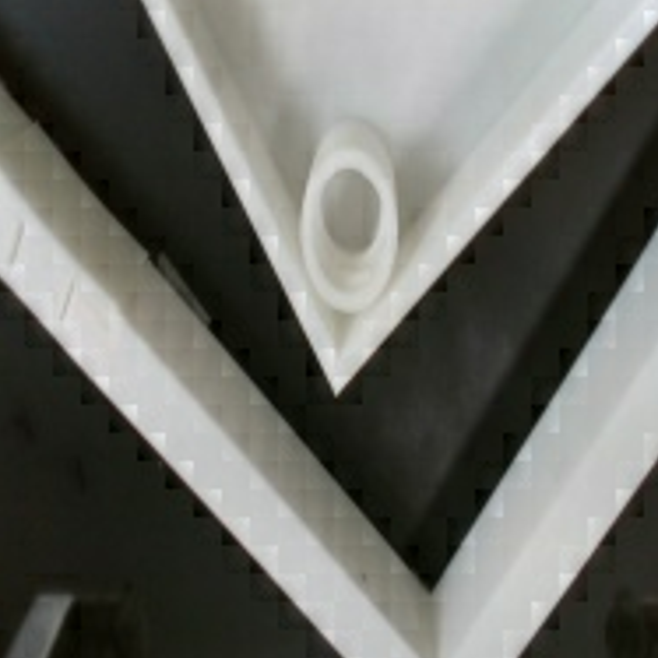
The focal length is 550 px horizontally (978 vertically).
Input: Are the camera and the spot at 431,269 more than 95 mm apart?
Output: yes
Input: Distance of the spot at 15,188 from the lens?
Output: 19.4 cm
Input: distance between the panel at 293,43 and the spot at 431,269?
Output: 6.6 cm
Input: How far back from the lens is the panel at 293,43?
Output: 19.6 cm
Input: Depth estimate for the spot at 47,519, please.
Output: 25.9 cm
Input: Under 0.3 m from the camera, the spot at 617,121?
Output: yes
